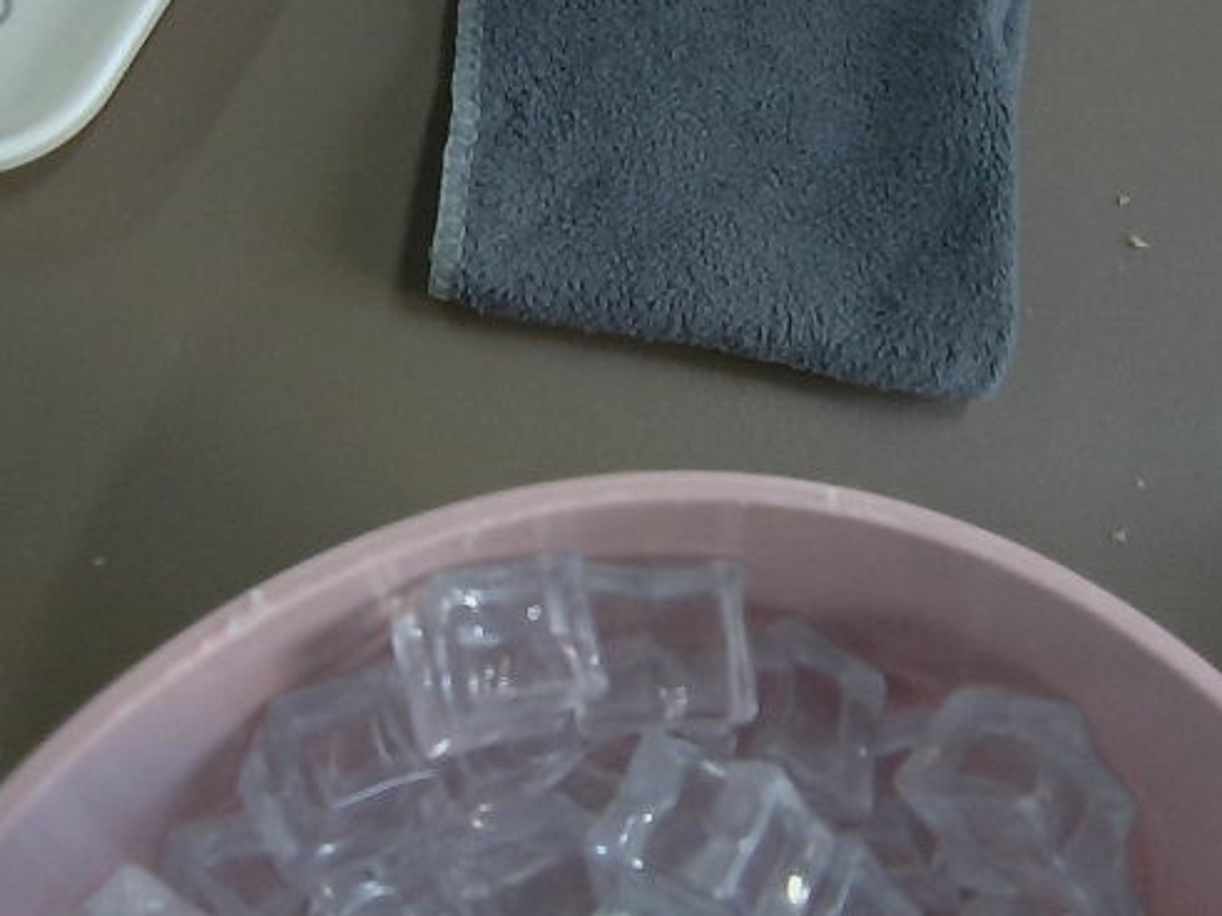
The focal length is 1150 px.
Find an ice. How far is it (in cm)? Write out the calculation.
Pixel: (494, 640)
Edge pixels: (400, 672), (593, 634)
Size in the image = sqrt((593 - 400)^2 + (672 - 634)^2) = 197 px
Real size ≈ 2.6 cm
Depth = focal length * real size / size in the image = 1150 * 2.6 / 197 = 15.2 cm
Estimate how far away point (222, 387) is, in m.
0.23
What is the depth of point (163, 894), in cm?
15.0
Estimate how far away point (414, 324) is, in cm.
23.4
